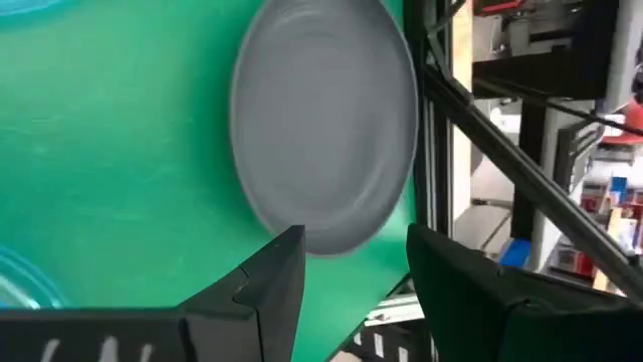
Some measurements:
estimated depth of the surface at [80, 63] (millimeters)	138
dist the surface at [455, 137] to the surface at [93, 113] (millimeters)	338
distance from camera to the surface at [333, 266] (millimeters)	274
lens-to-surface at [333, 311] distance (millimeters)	283
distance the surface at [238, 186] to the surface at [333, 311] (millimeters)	149
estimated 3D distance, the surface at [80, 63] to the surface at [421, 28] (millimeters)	264
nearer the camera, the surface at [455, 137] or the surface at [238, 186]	surface at [238, 186]
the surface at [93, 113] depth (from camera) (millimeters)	143
